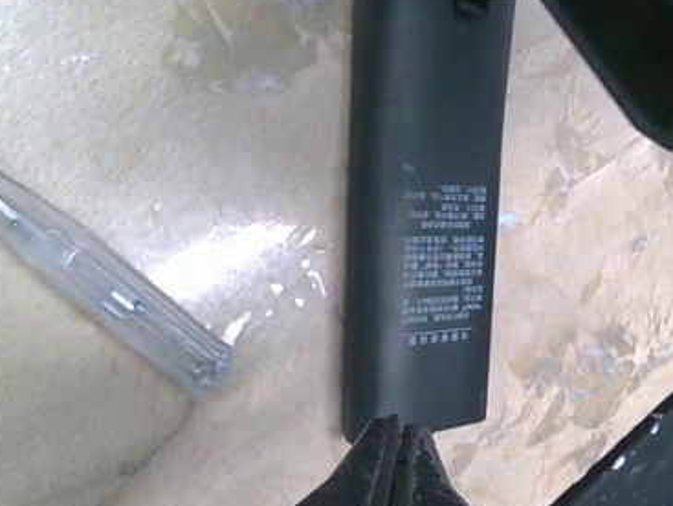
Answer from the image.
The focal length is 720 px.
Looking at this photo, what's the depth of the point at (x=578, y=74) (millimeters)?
234 mm
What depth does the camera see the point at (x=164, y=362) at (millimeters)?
168 mm
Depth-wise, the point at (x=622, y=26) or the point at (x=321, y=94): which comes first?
the point at (x=622, y=26)
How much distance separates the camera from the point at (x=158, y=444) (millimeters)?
177 mm
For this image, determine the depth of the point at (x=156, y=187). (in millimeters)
172 mm
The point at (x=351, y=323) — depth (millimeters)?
194 mm
